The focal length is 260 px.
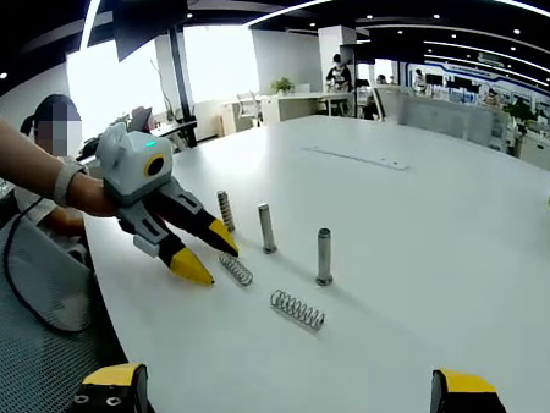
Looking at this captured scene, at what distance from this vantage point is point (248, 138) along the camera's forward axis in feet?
3.072

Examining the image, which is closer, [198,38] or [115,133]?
[115,133]

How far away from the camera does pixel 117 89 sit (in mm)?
3395

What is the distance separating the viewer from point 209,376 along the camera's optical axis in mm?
165

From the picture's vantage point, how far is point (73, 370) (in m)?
0.142

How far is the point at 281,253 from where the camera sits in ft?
0.983

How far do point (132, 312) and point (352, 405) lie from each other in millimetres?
235

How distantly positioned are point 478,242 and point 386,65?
208.26 inches

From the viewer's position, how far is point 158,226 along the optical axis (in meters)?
0.262

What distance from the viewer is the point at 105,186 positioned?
0.250 metres

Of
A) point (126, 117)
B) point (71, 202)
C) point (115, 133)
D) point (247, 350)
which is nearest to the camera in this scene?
point (247, 350)

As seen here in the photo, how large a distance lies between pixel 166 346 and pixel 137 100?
4.523 metres

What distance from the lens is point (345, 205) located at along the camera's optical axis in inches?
15.40

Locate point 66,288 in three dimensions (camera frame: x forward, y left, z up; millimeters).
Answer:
(238, 266, -90)

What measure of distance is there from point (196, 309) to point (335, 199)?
274 mm

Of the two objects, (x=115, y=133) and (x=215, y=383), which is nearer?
(x=215, y=383)

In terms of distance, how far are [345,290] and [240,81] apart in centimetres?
534.4

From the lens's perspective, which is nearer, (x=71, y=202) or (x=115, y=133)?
(x=115, y=133)

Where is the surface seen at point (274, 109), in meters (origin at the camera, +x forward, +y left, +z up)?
(3.935, 0.017, 1.556)

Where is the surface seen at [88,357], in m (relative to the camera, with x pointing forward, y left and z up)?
(0.173, 0.187, -0.136)

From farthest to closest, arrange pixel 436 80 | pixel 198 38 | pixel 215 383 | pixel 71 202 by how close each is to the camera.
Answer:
1. pixel 436 80
2. pixel 198 38
3. pixel 71 202
4. pixel 215 383

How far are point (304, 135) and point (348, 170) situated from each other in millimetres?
410

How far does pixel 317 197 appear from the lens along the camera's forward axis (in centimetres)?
42.6
